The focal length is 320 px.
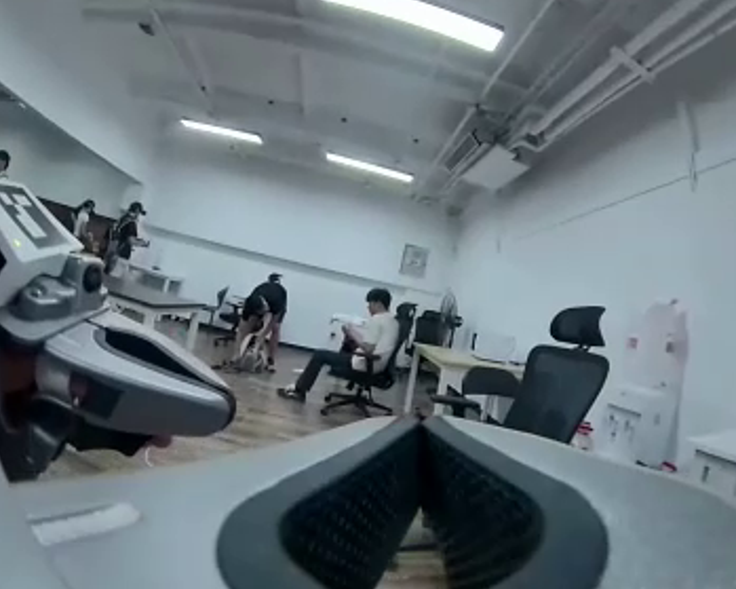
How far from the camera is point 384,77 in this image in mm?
2853

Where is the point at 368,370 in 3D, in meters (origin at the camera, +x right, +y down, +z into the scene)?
(-0.008, 0.670, 2.793)

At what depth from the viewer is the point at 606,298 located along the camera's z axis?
5.923ft

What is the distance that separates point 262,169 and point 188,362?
18.188 feet

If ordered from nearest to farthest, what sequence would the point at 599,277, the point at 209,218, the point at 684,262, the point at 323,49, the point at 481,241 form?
the point at 684,262
the point at 599,277
the point at 323,49
the point at 481,241
the point at 209,218

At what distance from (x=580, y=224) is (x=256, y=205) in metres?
4.68

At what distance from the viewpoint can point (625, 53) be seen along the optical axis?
1.10 meters

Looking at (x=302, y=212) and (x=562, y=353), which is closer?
(x=562, y=353)

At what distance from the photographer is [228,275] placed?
5.06 meters

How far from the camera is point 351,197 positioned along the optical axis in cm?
513.3

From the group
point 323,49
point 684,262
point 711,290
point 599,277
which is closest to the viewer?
point 711,290

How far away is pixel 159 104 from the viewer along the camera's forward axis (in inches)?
154.95

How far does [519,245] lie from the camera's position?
310.9 cm

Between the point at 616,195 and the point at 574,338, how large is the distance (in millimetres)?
1398

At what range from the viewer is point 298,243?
5100mm

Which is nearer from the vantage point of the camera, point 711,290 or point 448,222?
point 711,290

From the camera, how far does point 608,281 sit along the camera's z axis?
1802mm

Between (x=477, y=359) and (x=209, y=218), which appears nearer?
(x=477, y=359)

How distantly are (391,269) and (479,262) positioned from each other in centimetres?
157.1

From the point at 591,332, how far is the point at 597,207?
4.891ft

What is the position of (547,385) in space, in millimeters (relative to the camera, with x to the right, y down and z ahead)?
(765, 414, 1225)

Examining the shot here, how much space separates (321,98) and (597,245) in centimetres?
346.7

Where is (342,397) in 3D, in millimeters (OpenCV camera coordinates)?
(-254, 986, 3014)
